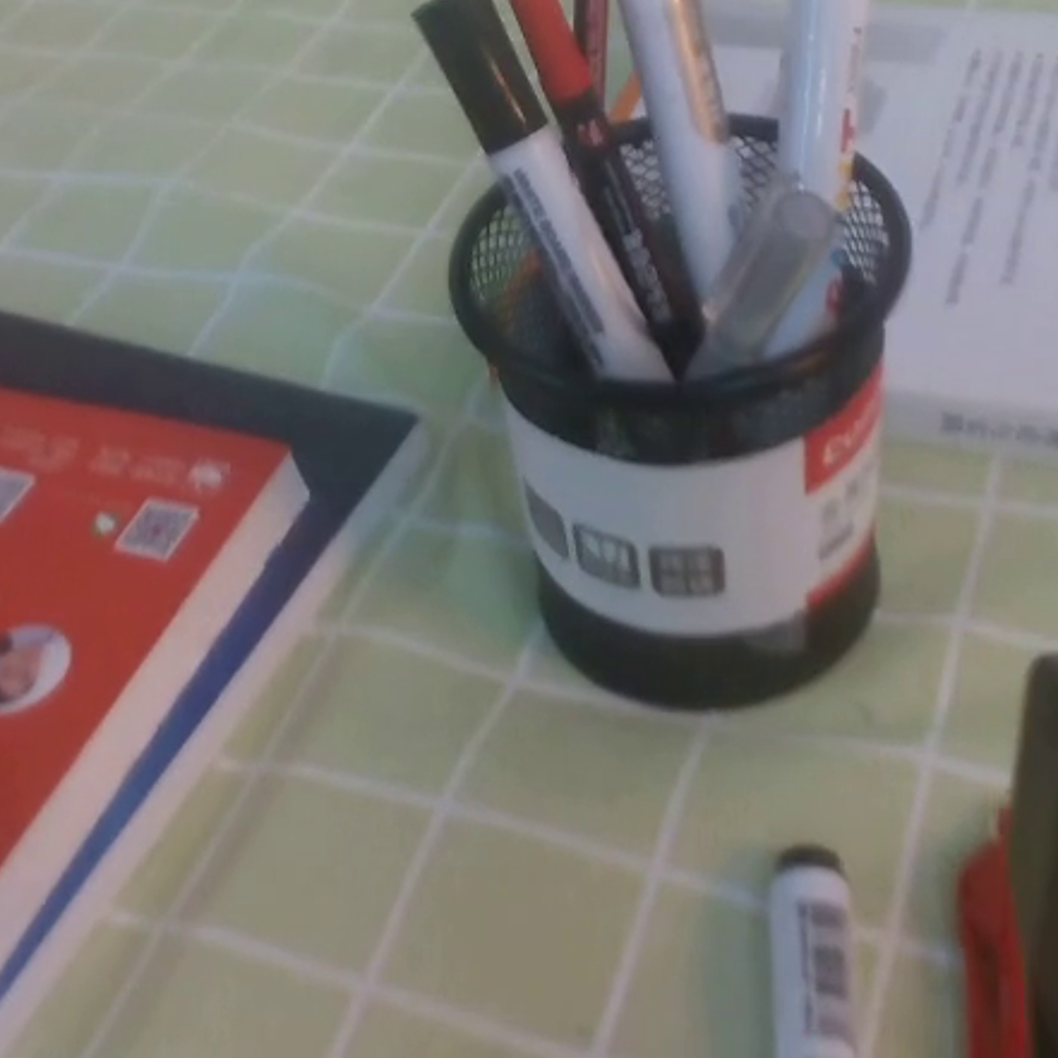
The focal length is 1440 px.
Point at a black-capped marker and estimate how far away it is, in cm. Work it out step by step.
Pixel: (466, 37)
Edges: (514, 207), (574, 177)
Size in the image = sqrt((574 - 514)^2 + (207 - 177)^2) = 67 px
Physical size ≈ 1.4 cm
Distance = focal length * physical size / size in the image = 1440 * 1.4 / 67 = 30.1 cm
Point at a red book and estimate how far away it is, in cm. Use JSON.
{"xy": [44, 555], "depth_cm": 34.2}
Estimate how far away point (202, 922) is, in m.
0.301
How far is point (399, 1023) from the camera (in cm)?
28.0
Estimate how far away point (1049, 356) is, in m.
0.368
